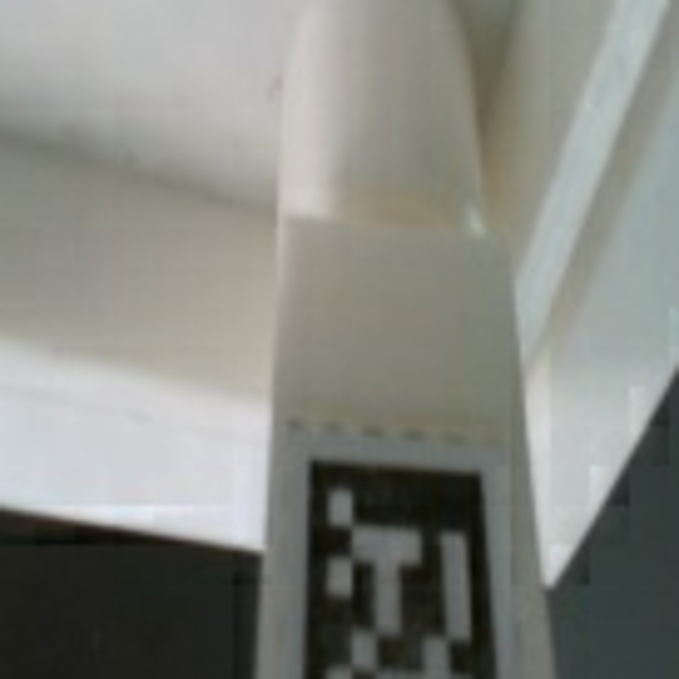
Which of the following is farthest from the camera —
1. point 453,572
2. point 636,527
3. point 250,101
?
point 636,527

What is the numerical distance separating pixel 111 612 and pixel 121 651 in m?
0.013

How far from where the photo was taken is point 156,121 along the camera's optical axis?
0.135 m

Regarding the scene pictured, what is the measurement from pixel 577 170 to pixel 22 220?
0.283ft

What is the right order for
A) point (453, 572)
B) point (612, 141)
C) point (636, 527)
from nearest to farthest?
point (453, 572) → point (612, 141) → point (636, 527)

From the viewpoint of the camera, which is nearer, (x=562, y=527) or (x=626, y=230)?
(x=626, y=230)

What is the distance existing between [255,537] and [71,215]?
4.4cm

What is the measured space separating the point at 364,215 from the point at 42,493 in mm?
68

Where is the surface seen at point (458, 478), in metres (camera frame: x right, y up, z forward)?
(0.013, -0.009, 0.086)

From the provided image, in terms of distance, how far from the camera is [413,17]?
118mm

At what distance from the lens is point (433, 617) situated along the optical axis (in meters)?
0.080

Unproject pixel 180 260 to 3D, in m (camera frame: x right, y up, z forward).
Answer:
(-0.027, 0.007, 0.132)

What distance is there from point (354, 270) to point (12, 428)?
0.064m

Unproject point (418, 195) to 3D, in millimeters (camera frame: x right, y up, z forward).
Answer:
(11, 11, 104)

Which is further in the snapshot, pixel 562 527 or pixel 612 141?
pixel 562 527

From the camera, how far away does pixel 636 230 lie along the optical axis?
116 millimetres

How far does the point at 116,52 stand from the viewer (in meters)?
0.130

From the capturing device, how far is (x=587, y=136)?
10.9 centimetres

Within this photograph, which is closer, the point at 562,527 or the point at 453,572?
the point at 453,572

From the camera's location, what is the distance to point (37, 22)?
12.8 centimetres

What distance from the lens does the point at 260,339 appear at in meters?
0.129

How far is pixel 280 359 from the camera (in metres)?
0.091

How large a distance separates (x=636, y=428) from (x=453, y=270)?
0.189 ft
